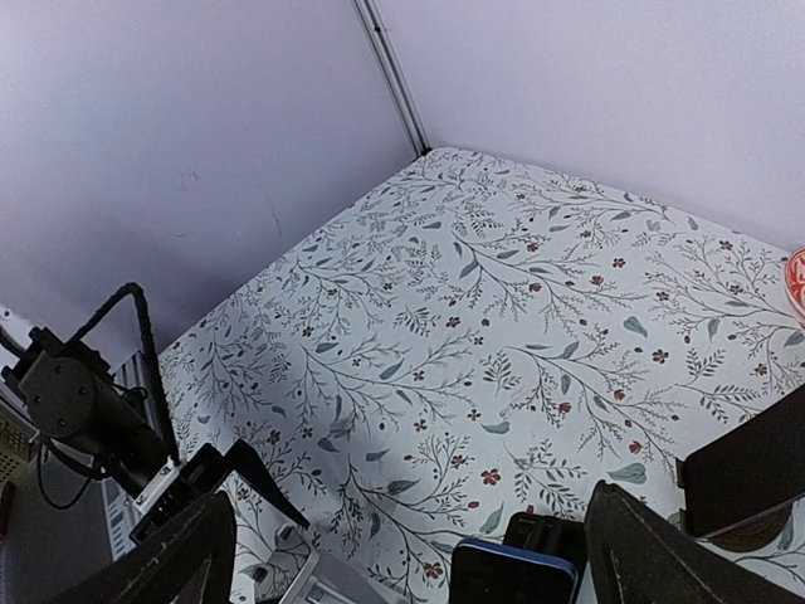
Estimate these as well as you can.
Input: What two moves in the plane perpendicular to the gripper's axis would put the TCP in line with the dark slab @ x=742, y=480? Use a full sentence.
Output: It's 22.9 cm right and 11.3 cm down in the gripper's frame.
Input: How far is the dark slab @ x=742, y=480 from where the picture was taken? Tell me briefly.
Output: Roughly 21.0 cm.
